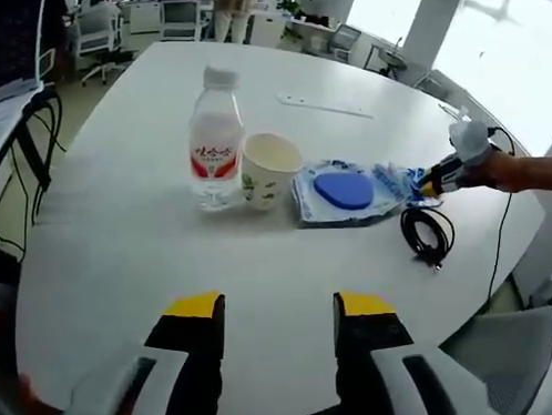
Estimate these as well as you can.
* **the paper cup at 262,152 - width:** 62mm
